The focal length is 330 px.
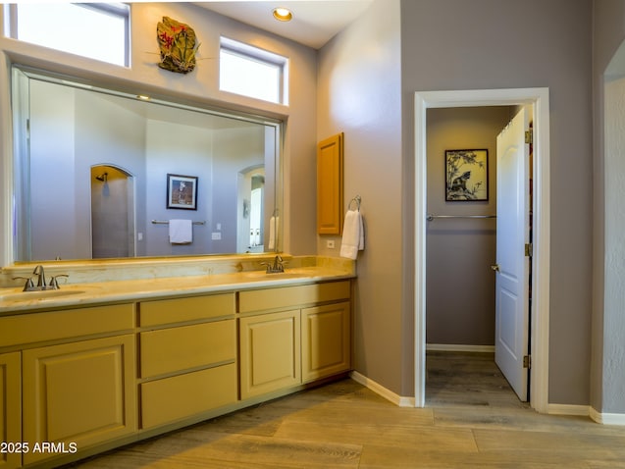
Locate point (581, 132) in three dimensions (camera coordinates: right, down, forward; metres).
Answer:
(1.69, -0.64, 2.06)

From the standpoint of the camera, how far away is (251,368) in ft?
7.08

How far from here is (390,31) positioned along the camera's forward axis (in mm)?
2286

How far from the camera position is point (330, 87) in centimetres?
290

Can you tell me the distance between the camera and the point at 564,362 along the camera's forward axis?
6.89 feet

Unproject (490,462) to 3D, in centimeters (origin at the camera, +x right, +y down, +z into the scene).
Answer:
(91, 116, 167)

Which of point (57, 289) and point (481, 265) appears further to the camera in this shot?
point (481, 265)

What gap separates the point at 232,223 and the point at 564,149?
2.38 m

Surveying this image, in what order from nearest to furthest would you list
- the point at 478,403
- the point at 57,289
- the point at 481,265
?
the point at 57,289 → the point at 478,403 → the point at 481,265

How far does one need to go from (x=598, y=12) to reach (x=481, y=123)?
4.28ft

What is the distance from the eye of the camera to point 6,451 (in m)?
1.48

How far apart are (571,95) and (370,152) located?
4.24 feet

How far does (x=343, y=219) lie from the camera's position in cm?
273

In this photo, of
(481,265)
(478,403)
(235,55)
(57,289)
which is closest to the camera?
(57,289)

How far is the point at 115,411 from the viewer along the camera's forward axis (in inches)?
67.7

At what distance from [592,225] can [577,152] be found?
0.47m

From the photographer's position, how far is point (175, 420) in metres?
1.89

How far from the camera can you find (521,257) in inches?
89.5

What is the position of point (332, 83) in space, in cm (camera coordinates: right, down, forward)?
(17, -132, 288)

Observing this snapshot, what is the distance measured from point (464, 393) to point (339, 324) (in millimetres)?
1030

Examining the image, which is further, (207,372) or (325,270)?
(325,270)

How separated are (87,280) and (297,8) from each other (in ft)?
7.99
